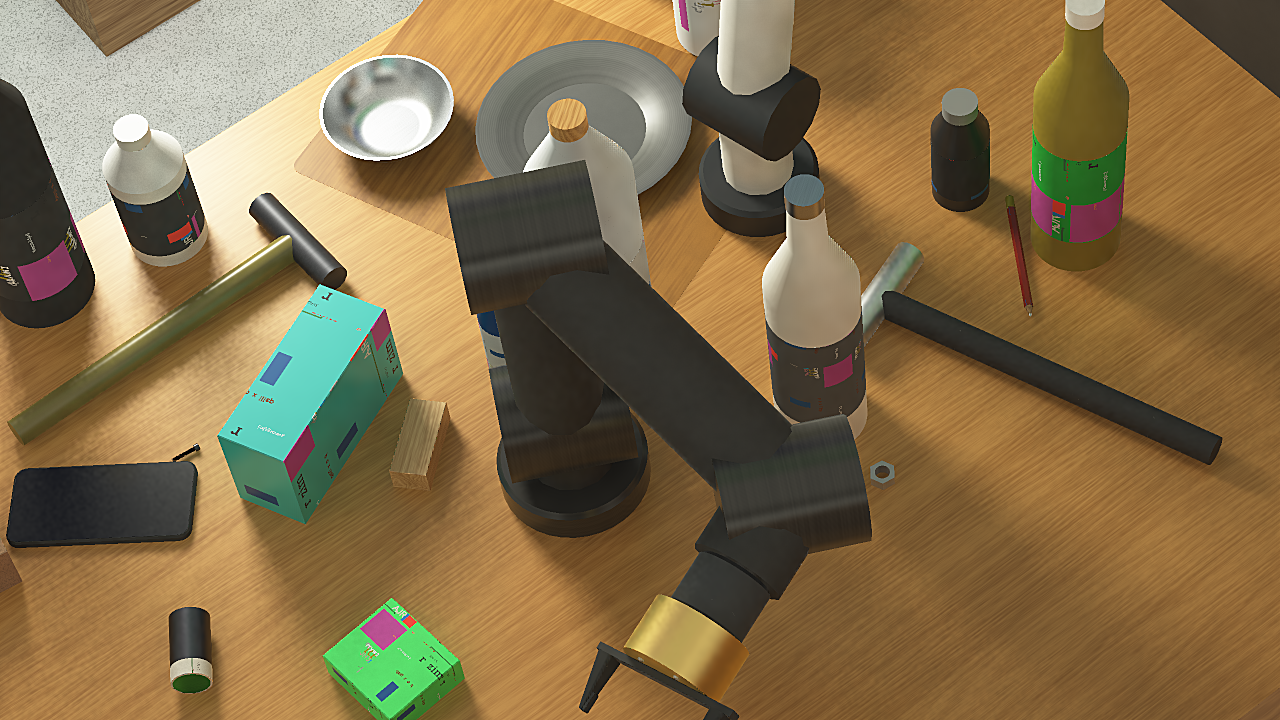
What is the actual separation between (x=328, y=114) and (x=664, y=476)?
48.3cm

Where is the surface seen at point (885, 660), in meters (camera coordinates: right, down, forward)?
(0.191, 0.234, 2.392)

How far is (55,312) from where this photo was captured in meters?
2.639

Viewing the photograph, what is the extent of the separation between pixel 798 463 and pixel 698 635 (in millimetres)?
141

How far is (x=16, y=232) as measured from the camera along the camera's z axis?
8.341 ft

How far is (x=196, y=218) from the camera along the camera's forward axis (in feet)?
8.724

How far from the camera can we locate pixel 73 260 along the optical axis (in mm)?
2617

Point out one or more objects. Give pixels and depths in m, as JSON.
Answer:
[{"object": "battery", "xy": [190, 650], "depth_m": 2.417}]

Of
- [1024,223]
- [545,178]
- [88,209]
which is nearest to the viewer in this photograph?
[545,178]

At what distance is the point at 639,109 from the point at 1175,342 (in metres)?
0.523

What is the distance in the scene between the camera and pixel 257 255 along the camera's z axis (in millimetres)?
2643

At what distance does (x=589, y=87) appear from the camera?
2.743 metres

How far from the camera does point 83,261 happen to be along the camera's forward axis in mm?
2639

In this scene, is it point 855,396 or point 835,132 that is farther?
point 835,132

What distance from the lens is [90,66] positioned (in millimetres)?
4027

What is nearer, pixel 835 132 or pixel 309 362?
pixel 309 362

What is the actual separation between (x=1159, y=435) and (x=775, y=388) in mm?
310

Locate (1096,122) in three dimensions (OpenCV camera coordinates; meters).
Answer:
(0.361, -0.188, 2.429)
